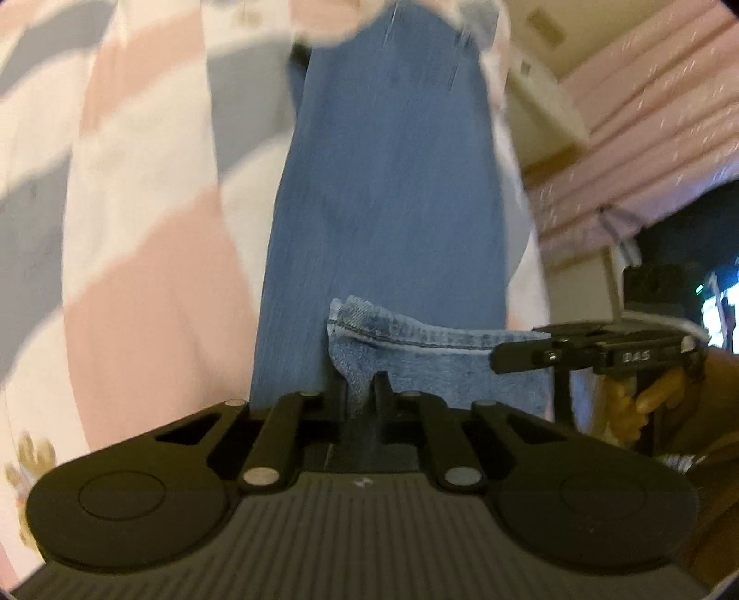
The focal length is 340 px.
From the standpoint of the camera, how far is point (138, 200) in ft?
0.59

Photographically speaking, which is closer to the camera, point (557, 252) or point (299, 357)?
point (299, 357)

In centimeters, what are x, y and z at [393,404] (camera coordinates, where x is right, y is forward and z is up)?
(1.0, 10.9, -3.4)

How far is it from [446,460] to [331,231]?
18.1cm

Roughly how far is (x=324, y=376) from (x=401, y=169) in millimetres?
187

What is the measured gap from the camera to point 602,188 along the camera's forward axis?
2.622ft

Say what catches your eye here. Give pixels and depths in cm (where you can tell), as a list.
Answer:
- jeans (384, 185): 26.4 cm
- hem (416, 337)
- bedspread (139, 222): 17.7 cm

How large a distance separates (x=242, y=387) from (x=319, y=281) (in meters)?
0.08

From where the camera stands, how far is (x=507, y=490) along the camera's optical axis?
0.05m

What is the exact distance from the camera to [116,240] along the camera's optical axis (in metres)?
0.17

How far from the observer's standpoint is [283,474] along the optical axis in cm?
6.0

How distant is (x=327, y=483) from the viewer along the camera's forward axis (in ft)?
0.20

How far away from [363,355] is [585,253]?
1.09 m

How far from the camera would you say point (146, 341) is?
161 mm

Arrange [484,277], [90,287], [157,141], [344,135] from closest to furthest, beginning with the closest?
[90,287]
[157,141]
[344,135]
[484,277]

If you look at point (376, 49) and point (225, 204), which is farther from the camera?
point (376, 49)

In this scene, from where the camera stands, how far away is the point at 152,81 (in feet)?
0.66

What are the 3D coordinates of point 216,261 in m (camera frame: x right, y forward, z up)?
(-0.087, 0.192, 0.023)
